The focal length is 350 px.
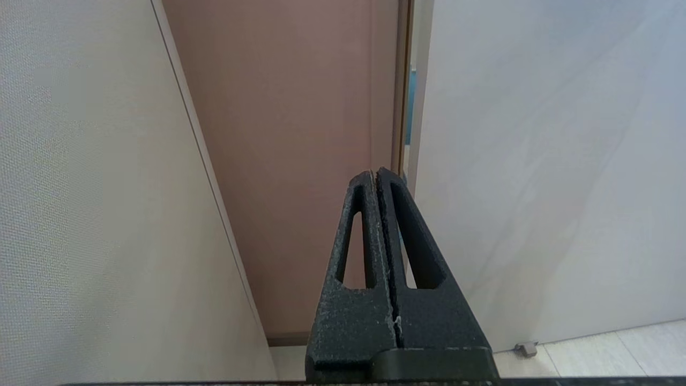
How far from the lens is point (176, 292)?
341mm

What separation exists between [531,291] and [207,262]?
630 mm

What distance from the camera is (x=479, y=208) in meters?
0.545

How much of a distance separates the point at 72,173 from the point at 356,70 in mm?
374

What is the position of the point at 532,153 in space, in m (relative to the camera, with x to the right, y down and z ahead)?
(0.269, -0.064, 0.491)

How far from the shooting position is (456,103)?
429mm

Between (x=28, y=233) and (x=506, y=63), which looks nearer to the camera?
(x=28, y=233)

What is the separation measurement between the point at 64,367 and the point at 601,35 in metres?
0.584

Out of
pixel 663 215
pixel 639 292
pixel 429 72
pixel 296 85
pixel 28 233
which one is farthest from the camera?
pixel 639 292

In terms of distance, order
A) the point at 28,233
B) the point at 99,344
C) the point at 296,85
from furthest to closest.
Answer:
the point at 296,85, the point at 99,344, the point at 28,233

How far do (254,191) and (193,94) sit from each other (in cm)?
18.4

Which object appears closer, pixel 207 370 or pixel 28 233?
pixel 28 233

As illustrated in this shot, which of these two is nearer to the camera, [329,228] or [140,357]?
[140,357]

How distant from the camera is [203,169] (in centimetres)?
41.9

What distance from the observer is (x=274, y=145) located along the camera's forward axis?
0.554 meters

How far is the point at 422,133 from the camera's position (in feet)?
1.475

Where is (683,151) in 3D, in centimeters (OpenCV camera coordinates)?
(51.8, -7.2, 52.4)

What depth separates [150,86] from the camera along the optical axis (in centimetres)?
31.5

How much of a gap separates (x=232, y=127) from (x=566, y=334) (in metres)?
0.887

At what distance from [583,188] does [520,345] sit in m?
0.475

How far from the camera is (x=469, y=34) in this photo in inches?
14.99

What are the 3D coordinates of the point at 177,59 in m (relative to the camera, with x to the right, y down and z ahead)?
(-0.180, -0.150, 0.374)

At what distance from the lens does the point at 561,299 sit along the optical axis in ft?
2.411
